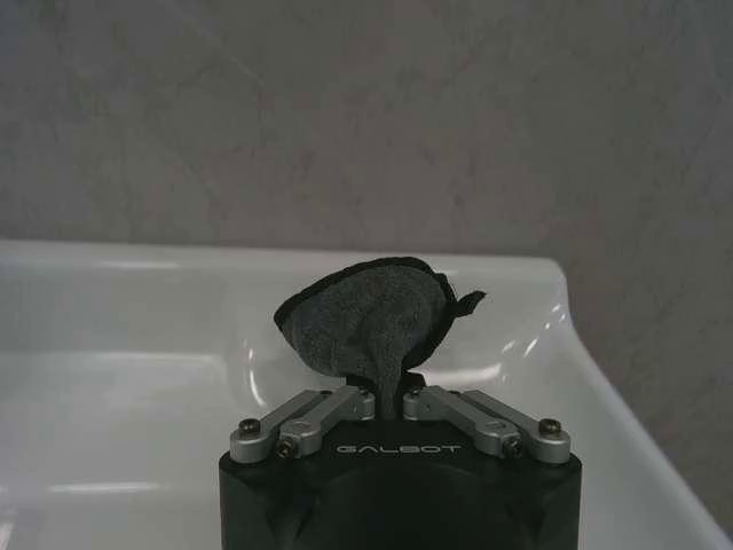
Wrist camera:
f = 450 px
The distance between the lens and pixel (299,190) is 27.2 cm.
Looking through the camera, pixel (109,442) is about 24.2 cm away.
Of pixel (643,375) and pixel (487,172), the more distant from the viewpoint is pixel (643,375).
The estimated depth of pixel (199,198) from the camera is 26.7 cm.
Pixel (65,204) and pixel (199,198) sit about 7.6 cm from each other.
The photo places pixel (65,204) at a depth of 25.8 cm.
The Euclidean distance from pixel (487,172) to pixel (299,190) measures 11.8 cm.
